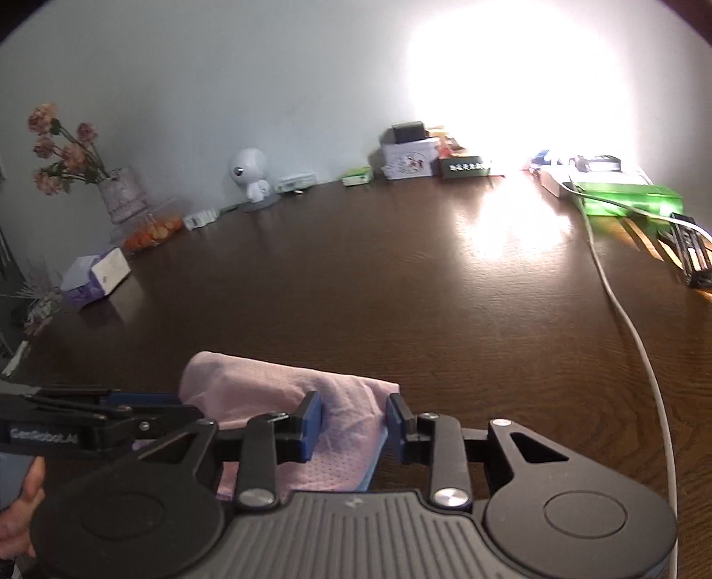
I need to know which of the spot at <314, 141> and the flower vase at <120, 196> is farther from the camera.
the flower vase at <120, 196>
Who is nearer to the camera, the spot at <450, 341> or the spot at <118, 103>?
the spot at <450, 341>
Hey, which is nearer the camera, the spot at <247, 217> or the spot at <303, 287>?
the spot at <303, 287>
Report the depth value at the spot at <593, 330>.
178 millimetres
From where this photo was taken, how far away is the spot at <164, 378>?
261 millimetres
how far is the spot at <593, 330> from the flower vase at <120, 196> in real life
1084 millimetres
